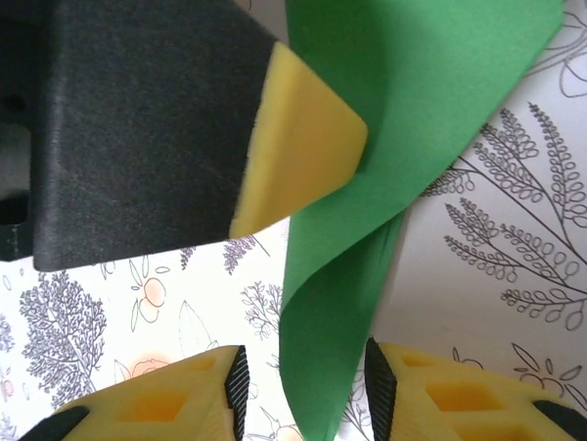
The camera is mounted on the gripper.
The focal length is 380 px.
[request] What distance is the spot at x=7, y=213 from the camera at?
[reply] 0.073 meters
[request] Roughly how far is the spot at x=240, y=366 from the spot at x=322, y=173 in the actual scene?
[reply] 0.046 meters
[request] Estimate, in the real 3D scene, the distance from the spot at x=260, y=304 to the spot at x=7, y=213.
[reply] 0.070 meters
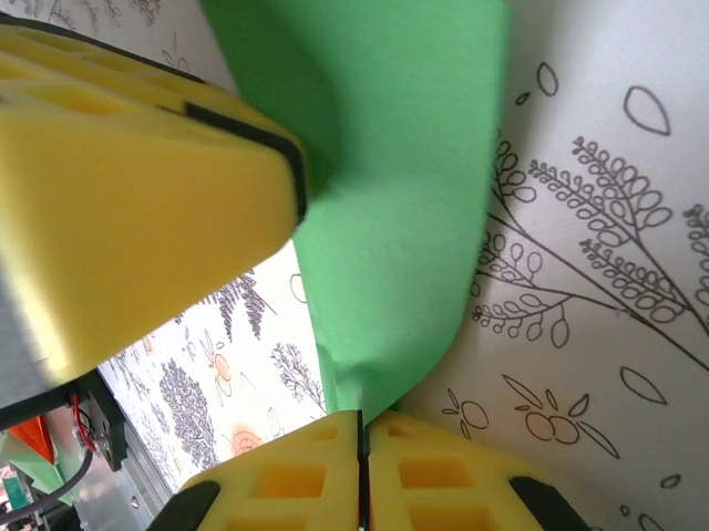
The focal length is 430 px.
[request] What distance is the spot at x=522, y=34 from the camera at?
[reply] 0.059 meters
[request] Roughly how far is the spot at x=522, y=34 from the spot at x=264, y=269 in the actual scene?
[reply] 0.086 meters
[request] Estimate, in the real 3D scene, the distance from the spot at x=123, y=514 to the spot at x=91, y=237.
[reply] 0.450 meters
